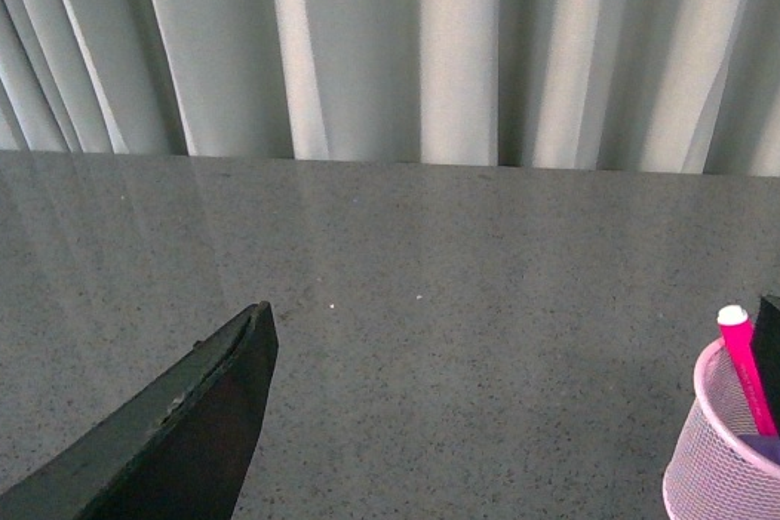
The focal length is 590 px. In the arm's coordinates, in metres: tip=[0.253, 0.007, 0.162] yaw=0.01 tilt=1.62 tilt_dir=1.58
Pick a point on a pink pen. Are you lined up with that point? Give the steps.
Pink pen: pixel (737, 331)
Spot straight below the gripper: below the image
Gap right in the image ~ 0.126 m
Gap up in the image ~ 0.131 m
Image right, in the arm's axes = (cos(yaw), sin(yaw)) = (cos(0.01), sin(0.01)) = (1.000, 0.010)
Image up, in the arm's axes = (-sin(yaw), cos(yaw)) = (-0.010, 1.000)
Move = gap right * image right + gap up * image up = 0.126 * (1.000, 0.010) + 0.131 * (-0.010, 1.000) = (0.125, 0.132) m
Goal = tip + move = (0.253, 0.007) + (0.125, 0.132) = (0.378, 0.139) m
Length of the move = sqrt(0.125**2 + 0.132**2) = 0.182 m
Lined up (within 0.02 m)? 0.182 >= 0.02, so no
